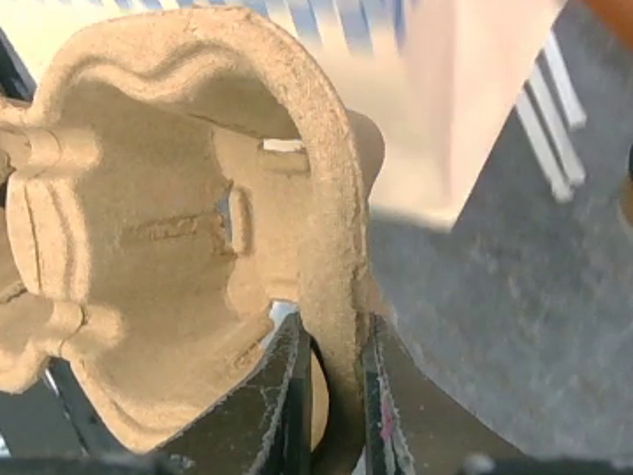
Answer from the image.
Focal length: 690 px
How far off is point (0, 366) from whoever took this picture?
Measured from the camera, point (0, 366) is 21 centimetres away.
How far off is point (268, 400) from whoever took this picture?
Measured from the camera, point (268, 400) is 10 centimetres away.
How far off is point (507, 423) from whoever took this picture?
Measured from the camera, point (507, 423) is 49 centimetres away.
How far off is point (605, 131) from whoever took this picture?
Measured from the camera, point (605, 131) is 54 centimetres away.
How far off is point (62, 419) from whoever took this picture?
Measured from the camera, point (62, 419) is 54 centimetres away.
